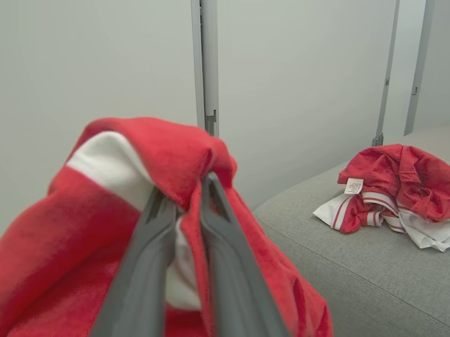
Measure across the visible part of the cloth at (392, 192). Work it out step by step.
True span ≈ 12.8 cm
Opposite edges: (386, 224), (403, 145)
Apparent span = √((403 − 386)² + (224 − 145)²) = 81 px
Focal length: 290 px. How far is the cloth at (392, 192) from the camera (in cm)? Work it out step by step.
Distance = focal length × true span ÷ apparent span = 290 × 12.8 ÷ 81 = 45.8 cm
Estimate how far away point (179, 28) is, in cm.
65.2
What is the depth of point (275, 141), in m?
0.965
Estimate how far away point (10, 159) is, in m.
0.509
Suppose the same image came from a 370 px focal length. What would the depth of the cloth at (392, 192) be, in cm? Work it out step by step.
Distance = focal length × true span ÷ apparent span = 370 × 12.8 ÷ 81 = 58.5 cm
